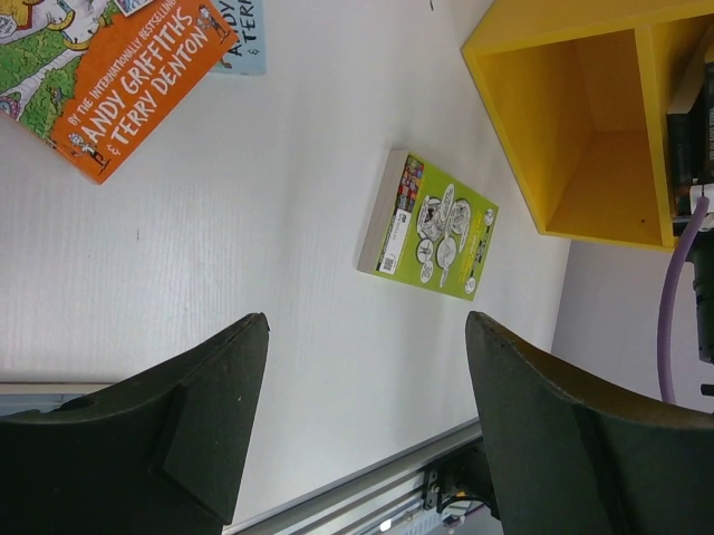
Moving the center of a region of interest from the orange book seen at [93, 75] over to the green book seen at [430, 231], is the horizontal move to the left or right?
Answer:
right
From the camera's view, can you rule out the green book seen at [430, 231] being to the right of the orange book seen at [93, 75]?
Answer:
no
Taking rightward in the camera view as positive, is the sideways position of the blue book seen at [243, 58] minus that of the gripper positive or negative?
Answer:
negative
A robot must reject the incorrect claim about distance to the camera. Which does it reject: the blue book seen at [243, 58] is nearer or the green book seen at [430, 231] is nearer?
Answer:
the green book is nearer
